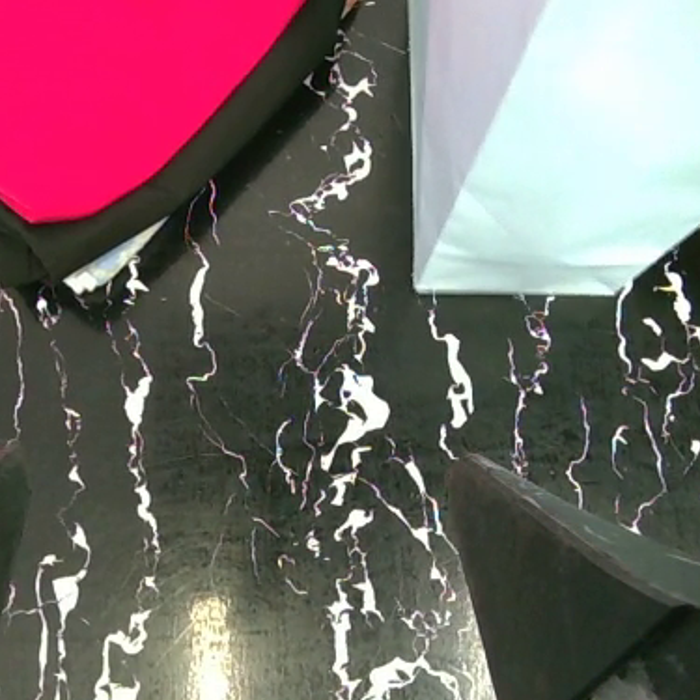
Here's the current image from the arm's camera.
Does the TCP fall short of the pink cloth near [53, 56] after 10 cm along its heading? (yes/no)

Yes.

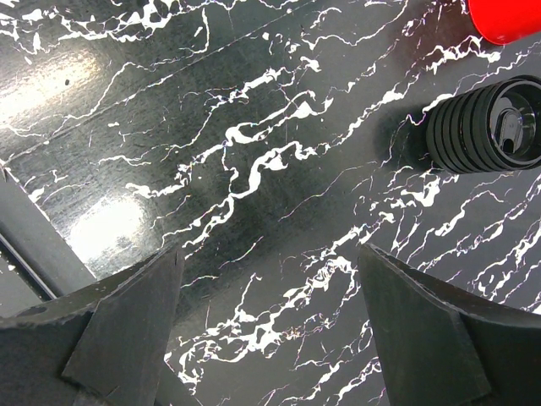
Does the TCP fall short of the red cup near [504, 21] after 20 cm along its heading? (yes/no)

Yes.

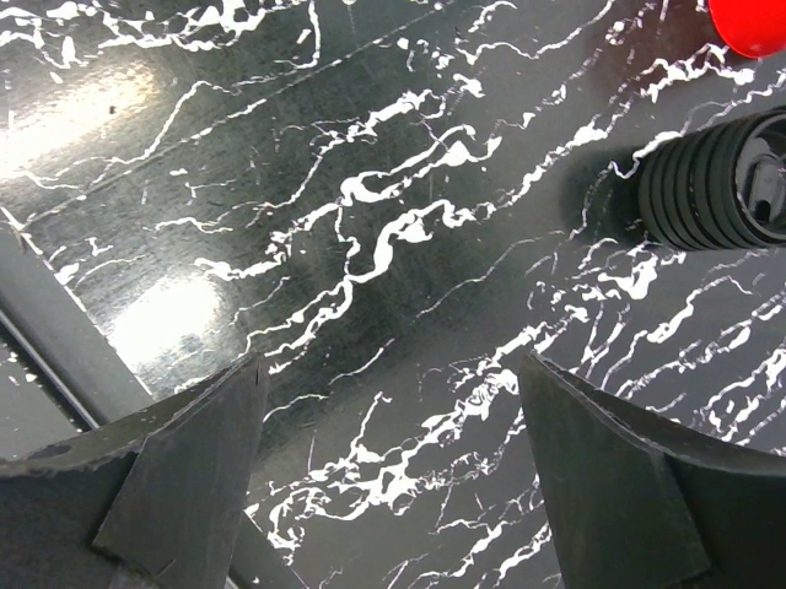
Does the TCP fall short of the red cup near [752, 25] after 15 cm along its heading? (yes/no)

Yes.

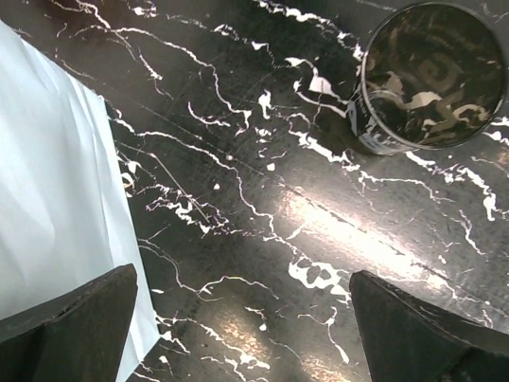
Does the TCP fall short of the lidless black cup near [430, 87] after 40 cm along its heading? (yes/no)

No.

